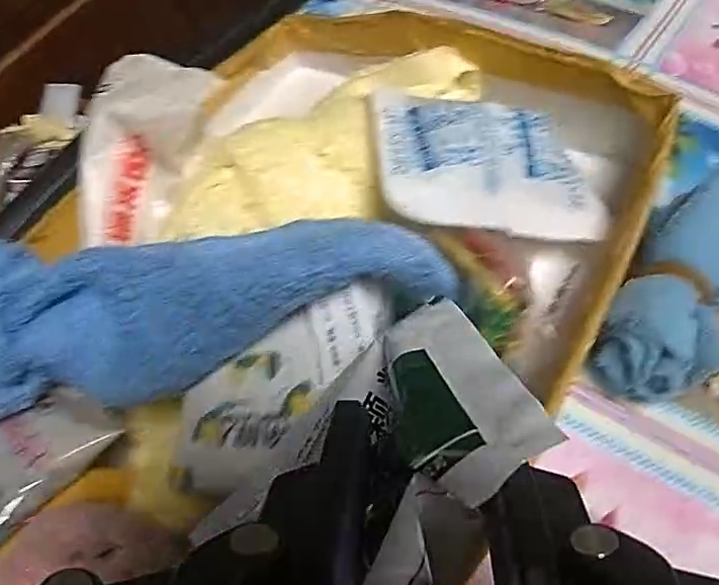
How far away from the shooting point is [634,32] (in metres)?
0.269

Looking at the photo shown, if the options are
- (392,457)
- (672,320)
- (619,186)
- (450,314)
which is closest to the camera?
(392,457)

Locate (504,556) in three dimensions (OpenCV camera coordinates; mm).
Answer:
(19, 37, 79)

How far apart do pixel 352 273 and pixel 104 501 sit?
0.094 meters

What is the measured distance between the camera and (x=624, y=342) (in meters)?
0.161

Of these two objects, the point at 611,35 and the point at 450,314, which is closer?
the point at 450,314

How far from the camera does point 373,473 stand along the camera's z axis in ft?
0.345

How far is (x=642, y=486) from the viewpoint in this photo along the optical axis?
16.1 cm

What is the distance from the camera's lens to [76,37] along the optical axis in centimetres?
85.0

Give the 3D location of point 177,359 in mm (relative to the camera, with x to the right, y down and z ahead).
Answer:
(-48, 18, 158)

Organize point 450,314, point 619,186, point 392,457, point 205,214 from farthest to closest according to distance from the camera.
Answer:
point 619,186, point 205,214, point 450,314, point 392,457

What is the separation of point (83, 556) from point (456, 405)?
0.110 m

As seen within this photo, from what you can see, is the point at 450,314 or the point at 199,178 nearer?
the point at 450,314

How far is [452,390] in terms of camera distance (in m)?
0.109

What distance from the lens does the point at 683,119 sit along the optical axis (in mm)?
233

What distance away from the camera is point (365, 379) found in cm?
13.2

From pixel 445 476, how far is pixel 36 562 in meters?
0.118

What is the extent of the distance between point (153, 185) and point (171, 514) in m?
0.105

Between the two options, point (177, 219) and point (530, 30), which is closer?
point (177, 219)

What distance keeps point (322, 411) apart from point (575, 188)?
0.108 meters

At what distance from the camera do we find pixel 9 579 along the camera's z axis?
0.137 m

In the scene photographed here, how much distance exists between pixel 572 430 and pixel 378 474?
92 millimetres

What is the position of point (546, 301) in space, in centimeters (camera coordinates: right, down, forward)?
(5.7, 0.3, 18.3)
